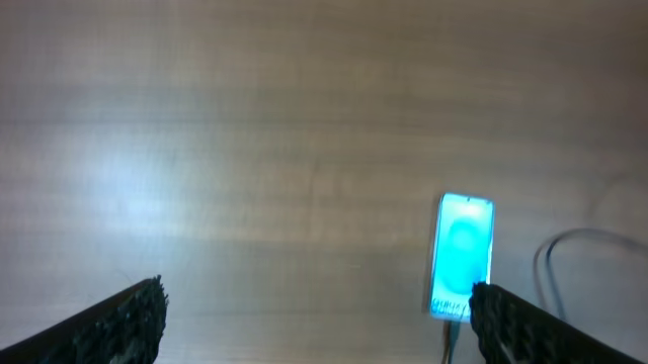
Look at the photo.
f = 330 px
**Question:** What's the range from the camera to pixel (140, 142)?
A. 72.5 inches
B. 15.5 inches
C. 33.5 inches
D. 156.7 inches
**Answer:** B.

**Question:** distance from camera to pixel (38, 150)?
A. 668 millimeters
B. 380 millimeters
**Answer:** B.

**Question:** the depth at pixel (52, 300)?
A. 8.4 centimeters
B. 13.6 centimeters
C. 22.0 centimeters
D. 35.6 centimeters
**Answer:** D.

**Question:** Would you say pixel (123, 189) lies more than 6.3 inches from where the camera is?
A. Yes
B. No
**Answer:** A.

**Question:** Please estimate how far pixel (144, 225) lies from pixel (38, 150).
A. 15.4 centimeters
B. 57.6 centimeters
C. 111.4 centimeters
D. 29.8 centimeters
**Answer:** A.

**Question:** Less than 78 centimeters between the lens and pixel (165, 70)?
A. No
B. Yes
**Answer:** B.

